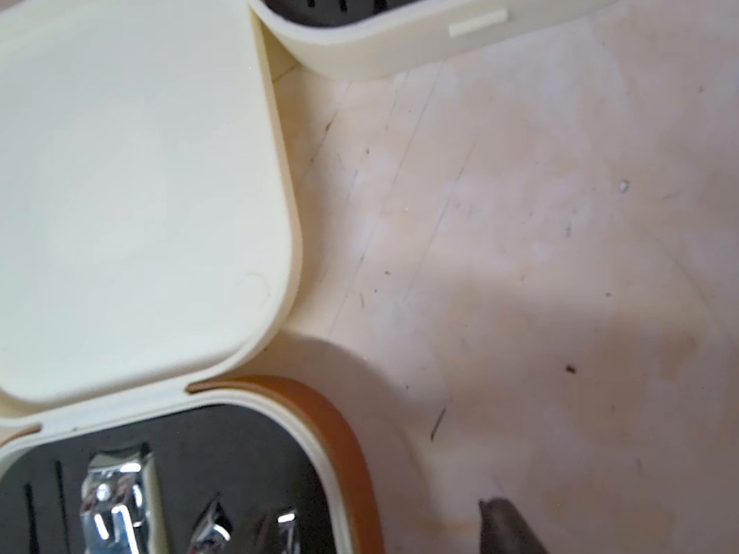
sideways move to the stowed clippers at pixel <118, 540>: 6.1 centimetres to the left
the filled cream case at pixel <125, 210> L/R of the jaws: left
fingertip approach offset of the stowed clippers at pixel <118, 540>: 1.2 centimetres
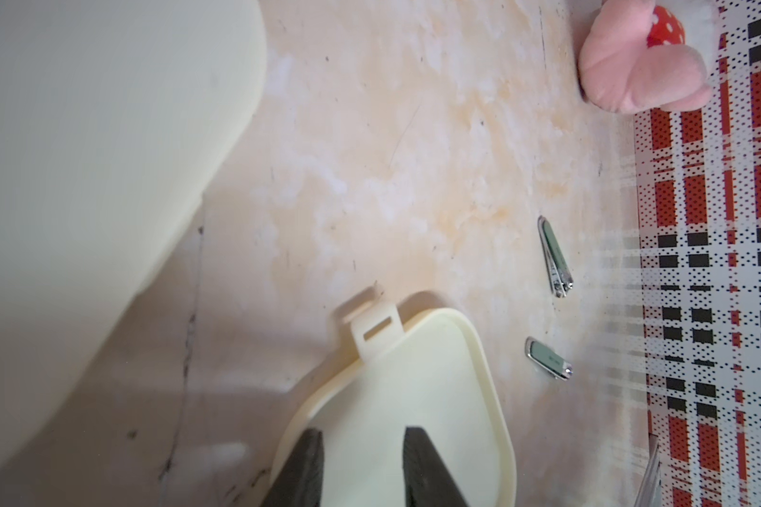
sideways move to the short loose clipper at pixel <548, 360>: 12.3 centimetres to the right
the long loose clipper at pixel <555, 256> L/R of the jaws: right
fingertip approach offset of the long loose clipper at pixel <555, 256>: 13.8 centimetres
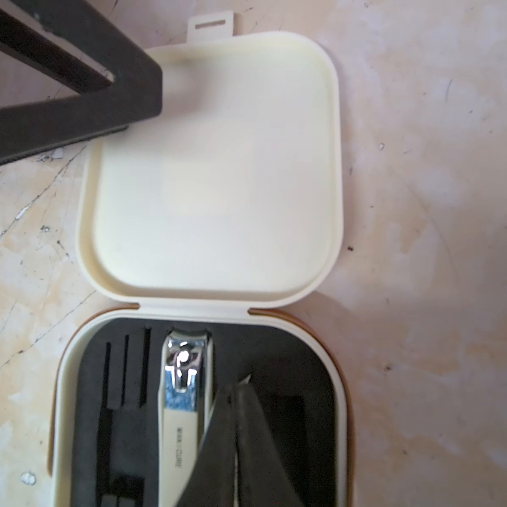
sideways move to the silver clipper at pixel <185, 395>: 1.7 centimetres to the left
fingertip approach offset of the silver clipper at pixel <185, 395>: 0.8 centimetres
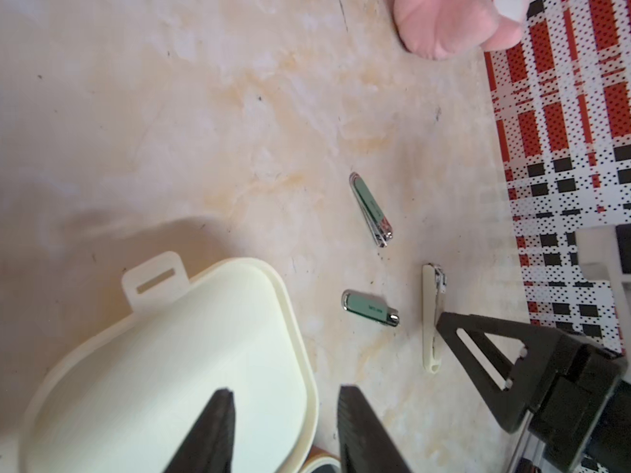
sideways move to the lid: 4.8 centimetres to the left
fingertip approach offset of the lid: 2.8 centimetres
